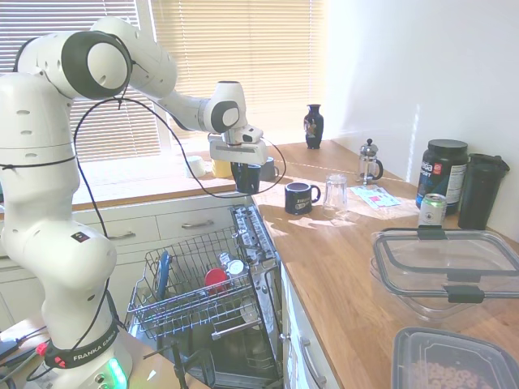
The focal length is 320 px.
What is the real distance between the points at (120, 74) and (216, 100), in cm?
36.5
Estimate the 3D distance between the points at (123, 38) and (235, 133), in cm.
42.7
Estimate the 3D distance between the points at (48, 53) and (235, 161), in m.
0.60
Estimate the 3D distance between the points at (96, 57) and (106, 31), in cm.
12.3
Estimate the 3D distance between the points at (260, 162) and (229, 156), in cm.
11.0
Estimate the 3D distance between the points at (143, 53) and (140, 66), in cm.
2.4
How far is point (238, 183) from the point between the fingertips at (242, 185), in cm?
2.0
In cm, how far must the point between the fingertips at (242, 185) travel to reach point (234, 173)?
5.4
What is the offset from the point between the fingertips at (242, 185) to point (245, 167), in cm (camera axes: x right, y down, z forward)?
1.3, -6.0, -4.5
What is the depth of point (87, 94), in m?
0.52
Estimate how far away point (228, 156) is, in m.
1.04
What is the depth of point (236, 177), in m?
1.08
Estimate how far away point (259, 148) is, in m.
0.97
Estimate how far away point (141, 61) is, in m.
0.62
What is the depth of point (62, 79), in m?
0.51
